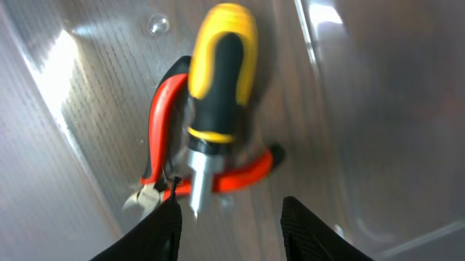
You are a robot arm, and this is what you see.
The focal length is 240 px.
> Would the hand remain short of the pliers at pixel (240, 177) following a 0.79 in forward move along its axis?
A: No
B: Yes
B
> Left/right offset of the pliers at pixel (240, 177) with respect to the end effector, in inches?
0.2 in to the right
